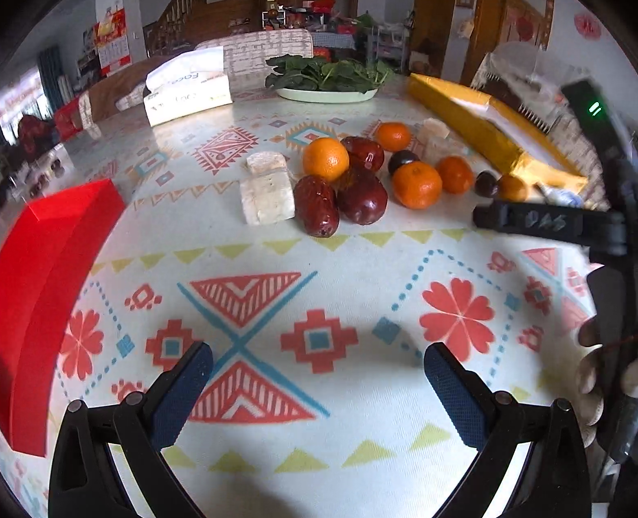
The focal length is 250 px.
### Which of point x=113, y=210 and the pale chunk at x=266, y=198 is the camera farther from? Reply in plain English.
I think point x=113, y=210.

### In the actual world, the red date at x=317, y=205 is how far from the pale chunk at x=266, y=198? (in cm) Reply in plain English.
approx 3.0 cm

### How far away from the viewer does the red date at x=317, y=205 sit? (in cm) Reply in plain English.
Depth: 14.2 cm.

